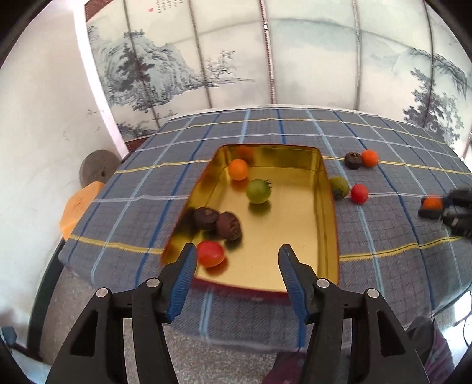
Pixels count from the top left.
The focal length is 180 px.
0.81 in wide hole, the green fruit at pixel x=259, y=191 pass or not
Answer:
No.
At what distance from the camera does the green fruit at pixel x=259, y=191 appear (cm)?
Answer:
Around 25.0 cm.
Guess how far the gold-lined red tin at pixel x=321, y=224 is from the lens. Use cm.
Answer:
Around 22.6 cm.
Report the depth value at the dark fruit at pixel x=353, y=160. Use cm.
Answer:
Around 29.0 cm.
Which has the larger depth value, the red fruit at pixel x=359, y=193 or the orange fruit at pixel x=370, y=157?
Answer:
The orange fruit.
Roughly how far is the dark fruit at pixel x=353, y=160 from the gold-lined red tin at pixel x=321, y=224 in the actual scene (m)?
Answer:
Around 0.166 m.
